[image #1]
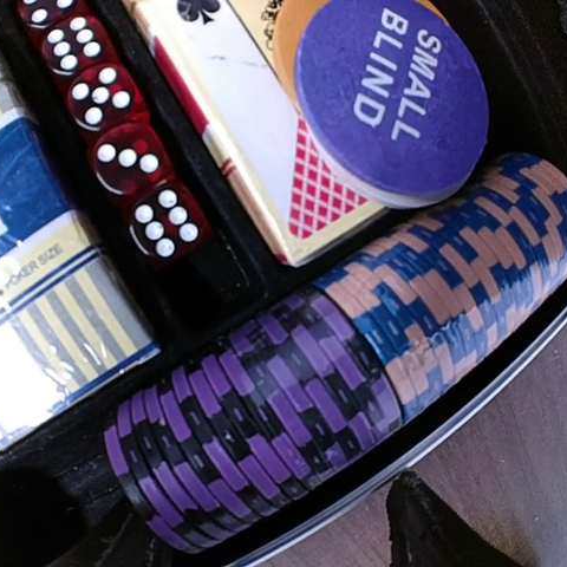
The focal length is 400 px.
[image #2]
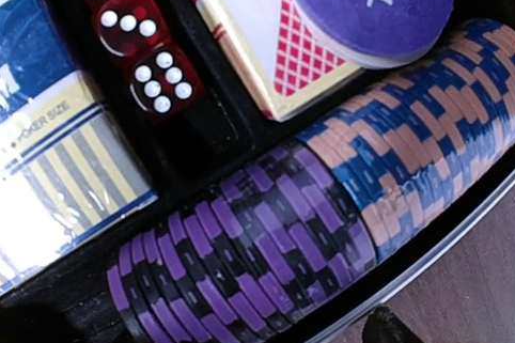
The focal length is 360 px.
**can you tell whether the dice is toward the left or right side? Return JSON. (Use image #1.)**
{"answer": "left"}

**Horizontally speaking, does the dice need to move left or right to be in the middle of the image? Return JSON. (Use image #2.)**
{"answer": "right"}

